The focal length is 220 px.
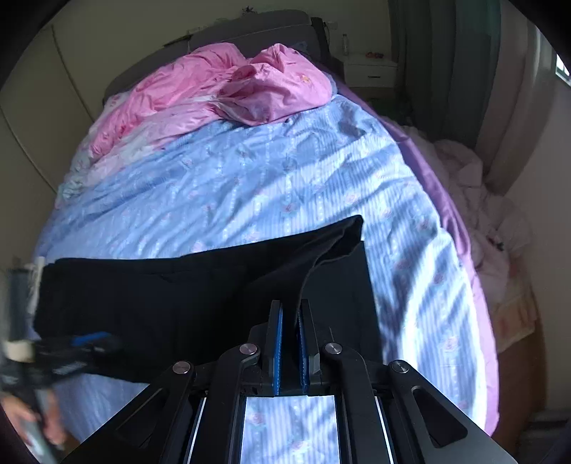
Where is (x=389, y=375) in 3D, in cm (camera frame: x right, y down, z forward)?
(3.4, 4.4, 6.0)

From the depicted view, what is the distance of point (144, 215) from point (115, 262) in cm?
12.1

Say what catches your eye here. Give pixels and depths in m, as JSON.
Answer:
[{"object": "pants", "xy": [178, 296], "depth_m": 0.287}, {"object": "white nightstand", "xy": [371, 71], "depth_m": 1.110}, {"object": "crumpled pink duvet", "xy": [228, 89], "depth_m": 0.460}]

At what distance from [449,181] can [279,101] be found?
0.81 m

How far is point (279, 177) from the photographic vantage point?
0.36 metres

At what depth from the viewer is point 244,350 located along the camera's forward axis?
0.242ft

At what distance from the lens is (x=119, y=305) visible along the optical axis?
29.3cm

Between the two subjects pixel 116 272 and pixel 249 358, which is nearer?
pixel 249 358

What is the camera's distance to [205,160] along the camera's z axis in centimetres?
42.6

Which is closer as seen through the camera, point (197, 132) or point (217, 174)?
point (217, 174)

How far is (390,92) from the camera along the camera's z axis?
1.23 metres

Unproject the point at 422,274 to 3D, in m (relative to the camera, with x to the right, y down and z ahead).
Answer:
(0.163, 0.036, 0.231)

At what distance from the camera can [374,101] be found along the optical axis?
1.30 m

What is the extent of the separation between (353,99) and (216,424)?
82.6 centimetres

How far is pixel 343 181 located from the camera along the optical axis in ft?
1.10

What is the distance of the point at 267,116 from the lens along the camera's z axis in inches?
17.88

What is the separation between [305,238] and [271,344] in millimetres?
221

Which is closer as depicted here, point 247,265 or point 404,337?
point 404,337
